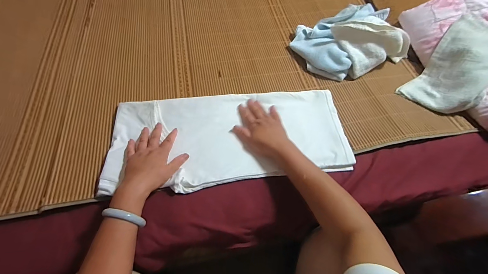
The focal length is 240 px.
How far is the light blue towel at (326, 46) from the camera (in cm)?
70.5
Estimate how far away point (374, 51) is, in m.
0.616
